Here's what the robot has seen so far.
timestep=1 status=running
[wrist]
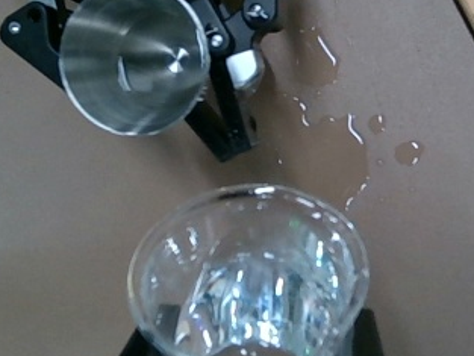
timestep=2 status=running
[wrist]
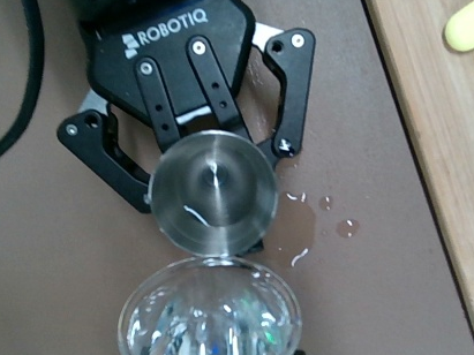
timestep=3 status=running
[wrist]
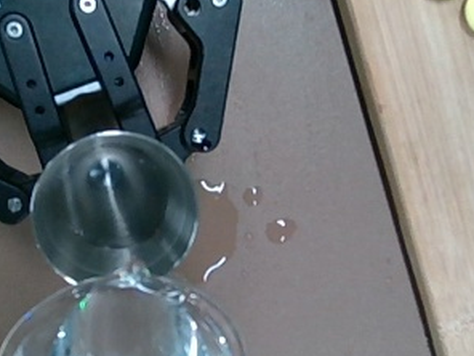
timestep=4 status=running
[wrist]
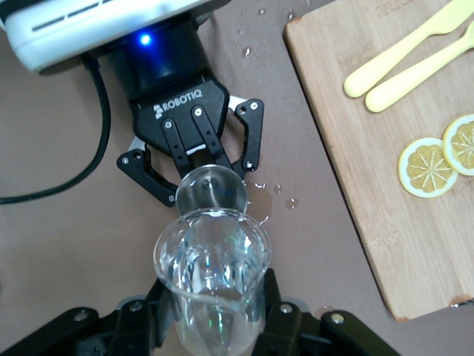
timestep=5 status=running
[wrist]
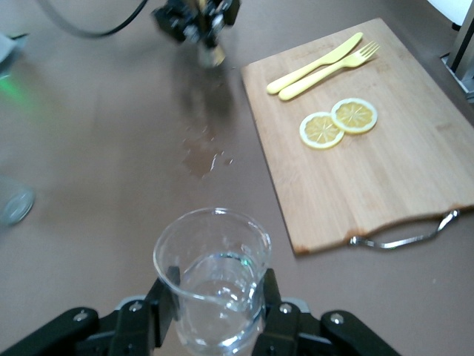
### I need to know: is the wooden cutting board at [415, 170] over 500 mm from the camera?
No

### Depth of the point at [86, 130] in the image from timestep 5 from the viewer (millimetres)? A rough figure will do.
548 mm

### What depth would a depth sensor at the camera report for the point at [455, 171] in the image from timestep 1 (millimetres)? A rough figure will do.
279 mm

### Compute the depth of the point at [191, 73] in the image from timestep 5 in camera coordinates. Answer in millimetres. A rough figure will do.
540 mm

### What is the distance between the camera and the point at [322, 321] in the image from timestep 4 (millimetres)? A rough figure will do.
108 mm

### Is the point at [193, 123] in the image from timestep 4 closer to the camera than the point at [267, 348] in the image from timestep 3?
Yes

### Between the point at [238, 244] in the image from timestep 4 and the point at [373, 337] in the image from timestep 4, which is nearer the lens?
The point at [373, 337] in the image from timestep 4

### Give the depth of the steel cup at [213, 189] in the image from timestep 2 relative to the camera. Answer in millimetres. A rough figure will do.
161 mm

